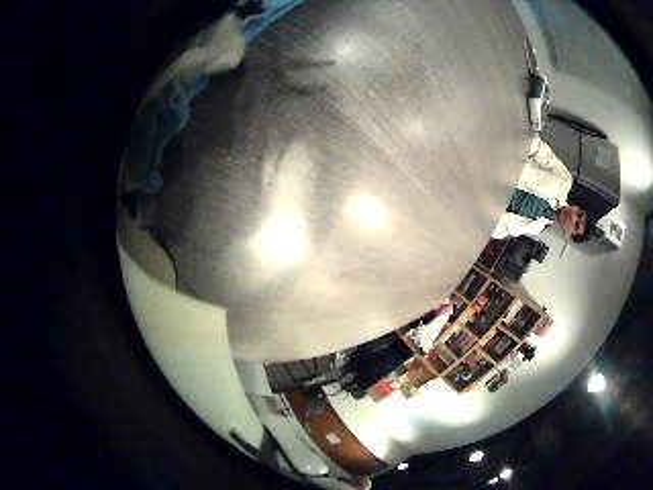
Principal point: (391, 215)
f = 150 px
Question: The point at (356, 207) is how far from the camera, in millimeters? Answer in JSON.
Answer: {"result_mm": 116}

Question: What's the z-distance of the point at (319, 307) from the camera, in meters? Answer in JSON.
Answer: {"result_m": 0.138}

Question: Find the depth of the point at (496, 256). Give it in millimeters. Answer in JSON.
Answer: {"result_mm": 1648}

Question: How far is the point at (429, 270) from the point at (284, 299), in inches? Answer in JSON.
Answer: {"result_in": 8.7}

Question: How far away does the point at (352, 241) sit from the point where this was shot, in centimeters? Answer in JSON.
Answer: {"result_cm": 12.9}

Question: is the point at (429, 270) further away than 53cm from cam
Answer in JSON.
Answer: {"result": false}

